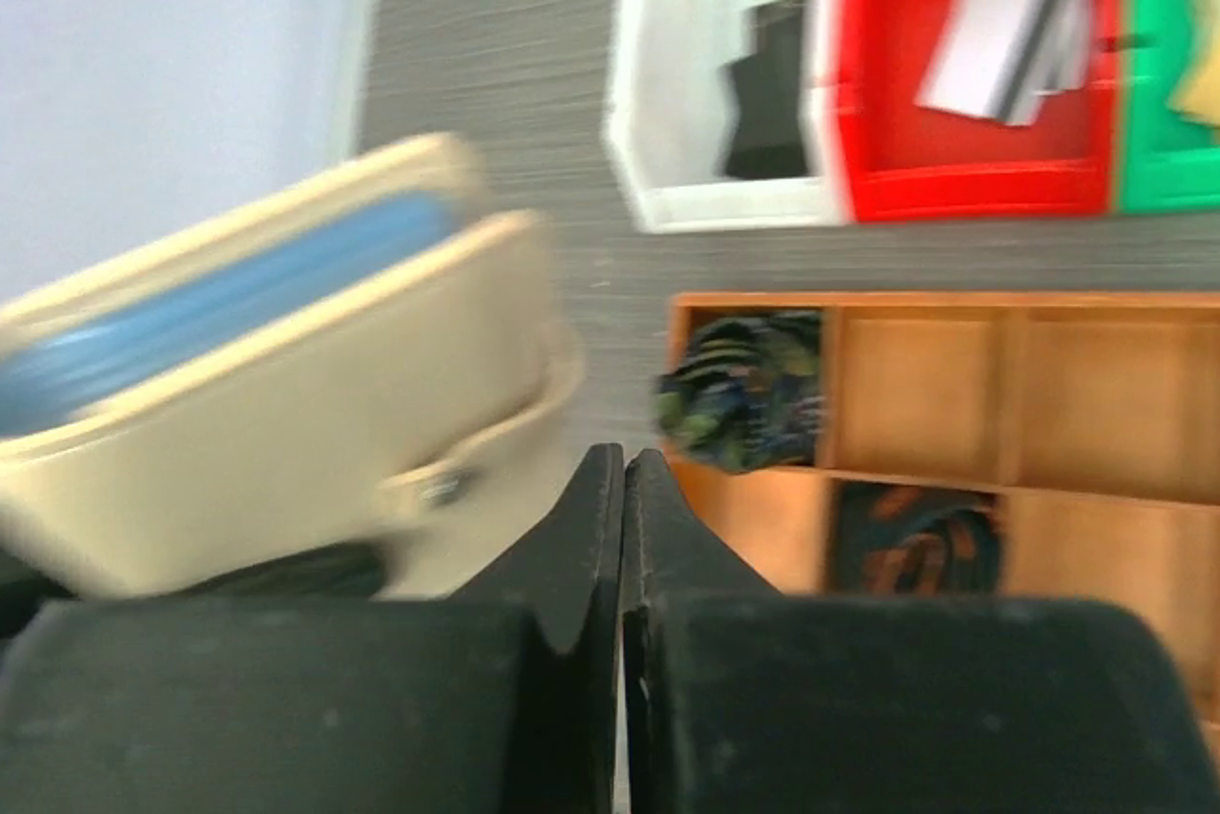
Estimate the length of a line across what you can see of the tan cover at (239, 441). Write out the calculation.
Real size ≈ 9.6 cm
Endpoints: (0, 539), (558, 311)
Size in pixels = √((558 - 0)² + (539 - 311)²) = 603 px
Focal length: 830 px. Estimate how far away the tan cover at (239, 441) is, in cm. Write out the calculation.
Depth = focal length · real size / size in pixels = 830 · 9.6 / 603 = 13.2 cm
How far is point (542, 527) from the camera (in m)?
0.103
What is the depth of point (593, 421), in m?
0.518
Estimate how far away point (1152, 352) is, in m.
0.377
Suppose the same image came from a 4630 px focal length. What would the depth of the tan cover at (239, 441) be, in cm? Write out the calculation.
Depth = focal length · real size / size in pixels = 4630 · 9.6 / 603 = 73.7 cm
